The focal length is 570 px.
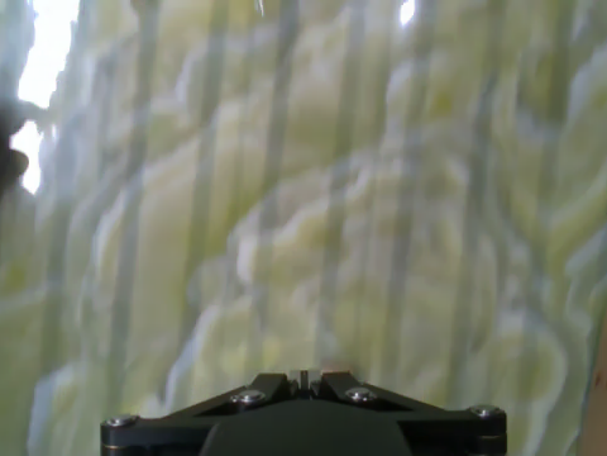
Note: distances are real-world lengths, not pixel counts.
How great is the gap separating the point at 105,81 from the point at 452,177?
0.691 ft

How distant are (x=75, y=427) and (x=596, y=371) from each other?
1.005ft

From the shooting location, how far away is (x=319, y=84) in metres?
0.334

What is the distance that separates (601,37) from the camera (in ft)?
1.077

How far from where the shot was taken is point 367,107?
33.3cm

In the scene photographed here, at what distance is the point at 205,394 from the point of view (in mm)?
341

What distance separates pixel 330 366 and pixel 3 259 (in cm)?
20.3

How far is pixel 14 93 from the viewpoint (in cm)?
33.9

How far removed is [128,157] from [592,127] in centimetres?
27.2

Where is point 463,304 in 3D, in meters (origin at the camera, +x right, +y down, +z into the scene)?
(0.094, 0.045, 0.334)

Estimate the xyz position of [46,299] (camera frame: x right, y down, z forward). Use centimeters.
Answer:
(-15.2, 4.2, 34.2)

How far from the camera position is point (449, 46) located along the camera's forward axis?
1.086ft

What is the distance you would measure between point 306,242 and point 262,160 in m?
0.055

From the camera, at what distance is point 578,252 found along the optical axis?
33.2cm

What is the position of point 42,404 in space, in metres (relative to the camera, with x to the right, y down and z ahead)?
(-0.154, 0.104, 0.344)

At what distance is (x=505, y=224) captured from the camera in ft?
1.091

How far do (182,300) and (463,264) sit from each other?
16.7 centimetres

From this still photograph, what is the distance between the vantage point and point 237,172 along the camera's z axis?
1.105ft
